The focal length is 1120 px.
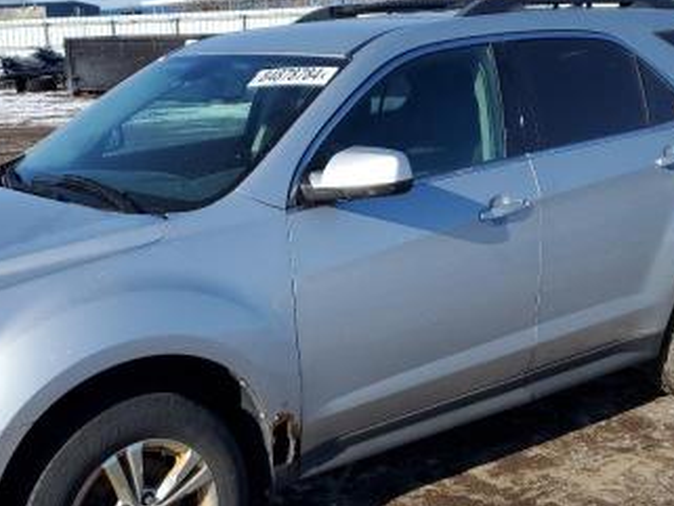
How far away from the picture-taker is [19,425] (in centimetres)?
292

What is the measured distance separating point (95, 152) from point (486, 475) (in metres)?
2.02

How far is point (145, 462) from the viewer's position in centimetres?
328

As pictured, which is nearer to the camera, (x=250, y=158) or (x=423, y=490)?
(x=250, y=158)

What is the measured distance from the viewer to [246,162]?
147 inches

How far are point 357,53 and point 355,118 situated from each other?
0.94 ft

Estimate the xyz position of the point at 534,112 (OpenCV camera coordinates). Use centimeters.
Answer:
(76, -54, 444)

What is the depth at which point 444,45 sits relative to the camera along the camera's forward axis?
167 inches

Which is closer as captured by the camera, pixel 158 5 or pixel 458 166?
pixel 458 166

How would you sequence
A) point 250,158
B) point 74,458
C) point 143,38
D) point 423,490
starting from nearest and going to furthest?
1. point 74,458
2. point 250,158
3. point 423,490
4. point 143,38

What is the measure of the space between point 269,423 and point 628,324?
1947 millimetres

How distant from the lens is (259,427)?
3508 millimetres

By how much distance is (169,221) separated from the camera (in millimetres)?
3423

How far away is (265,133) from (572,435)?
213 cm

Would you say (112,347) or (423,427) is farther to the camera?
(423,427)

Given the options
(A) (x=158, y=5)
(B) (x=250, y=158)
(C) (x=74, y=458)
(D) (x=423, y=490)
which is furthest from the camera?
(A) (x=158, y=5)

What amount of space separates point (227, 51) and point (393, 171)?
1.32 meters

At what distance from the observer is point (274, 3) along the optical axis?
53661 millimetres

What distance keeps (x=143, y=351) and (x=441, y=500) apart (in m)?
1.66

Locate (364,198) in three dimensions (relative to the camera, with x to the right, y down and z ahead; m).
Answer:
(0.09, -0.18, 3.75)

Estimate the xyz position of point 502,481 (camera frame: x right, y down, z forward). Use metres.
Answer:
(0.66, 0.92, 4.50)

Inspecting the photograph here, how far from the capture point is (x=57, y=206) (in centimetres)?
364

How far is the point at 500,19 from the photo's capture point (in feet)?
14.8
